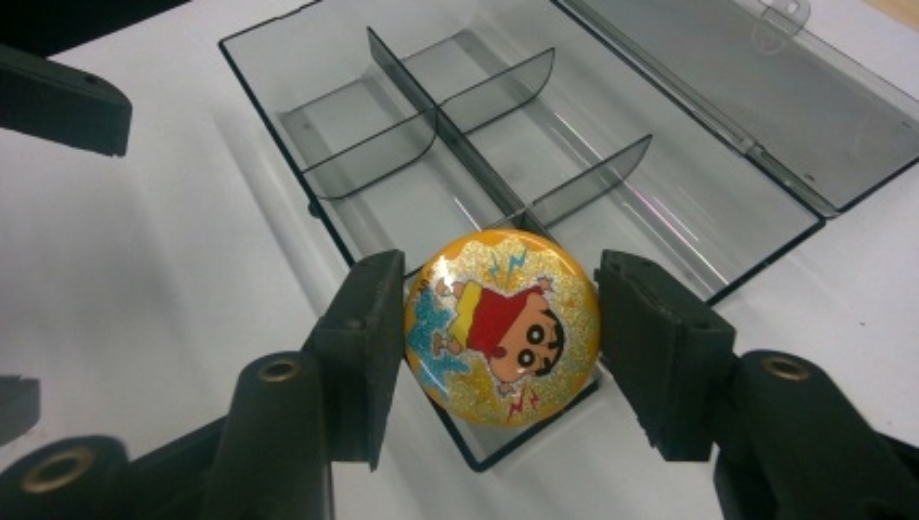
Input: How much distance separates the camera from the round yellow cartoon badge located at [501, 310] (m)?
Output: 0.087
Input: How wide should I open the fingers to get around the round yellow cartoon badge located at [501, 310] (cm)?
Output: 3.7
